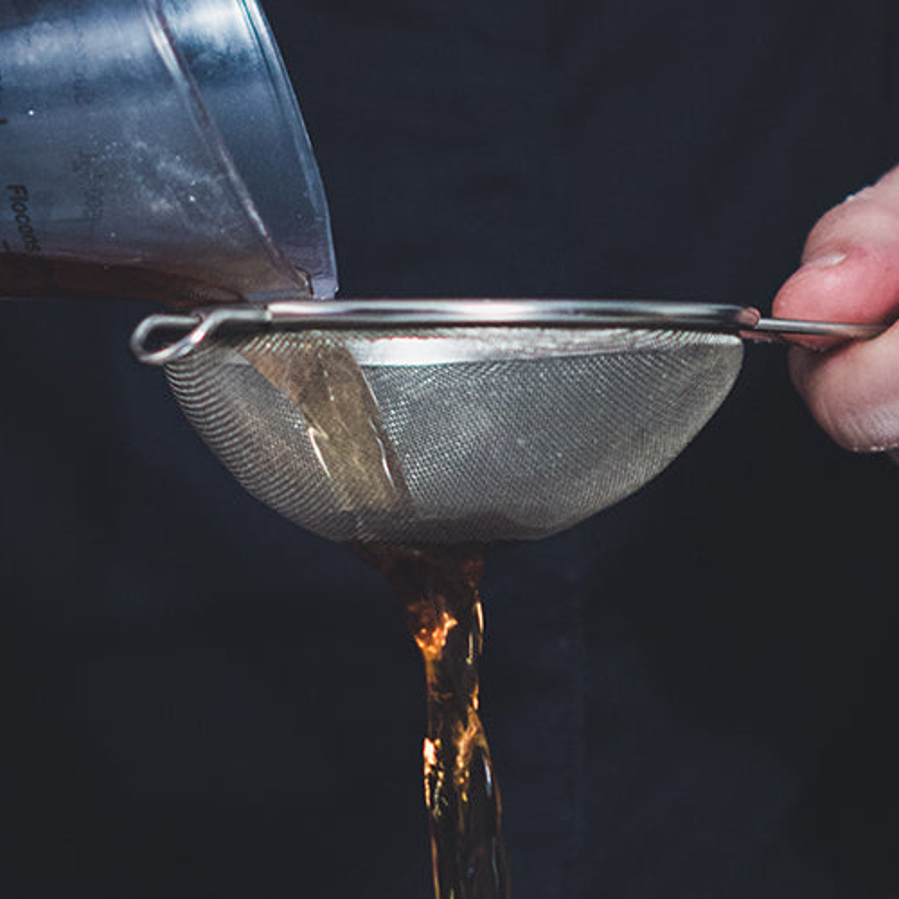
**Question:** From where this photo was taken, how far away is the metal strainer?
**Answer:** 291mm.

